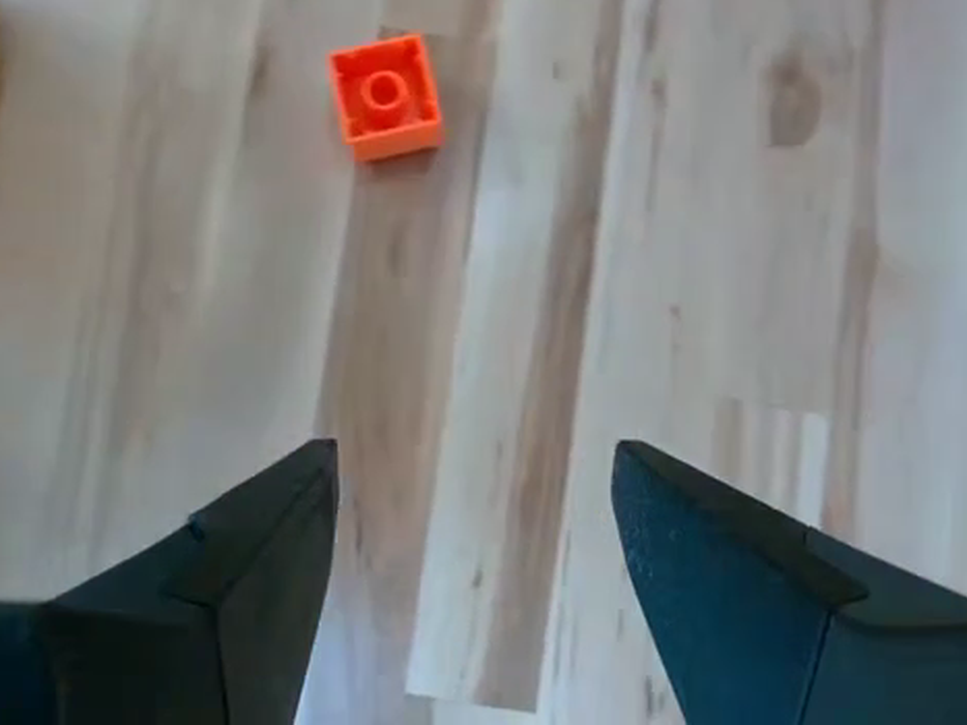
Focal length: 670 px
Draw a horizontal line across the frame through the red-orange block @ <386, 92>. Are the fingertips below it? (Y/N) Y
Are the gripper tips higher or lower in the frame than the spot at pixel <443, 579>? Higher
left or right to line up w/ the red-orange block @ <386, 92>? Left
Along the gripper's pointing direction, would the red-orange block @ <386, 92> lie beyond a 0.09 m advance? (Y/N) Y
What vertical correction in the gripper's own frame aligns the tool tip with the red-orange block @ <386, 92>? 0.063 m up
